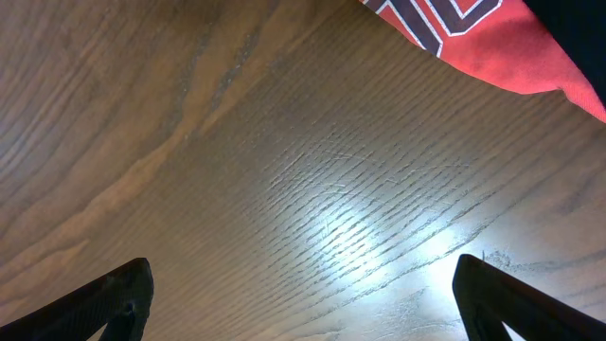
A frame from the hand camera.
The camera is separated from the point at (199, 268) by 24 centimeters.
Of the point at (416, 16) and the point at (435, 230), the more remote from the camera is the point at (435, 230).
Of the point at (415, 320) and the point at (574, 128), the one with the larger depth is the point at (415, 320).
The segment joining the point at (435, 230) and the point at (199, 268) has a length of 18 centimeters.
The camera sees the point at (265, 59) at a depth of 18 centimeters.
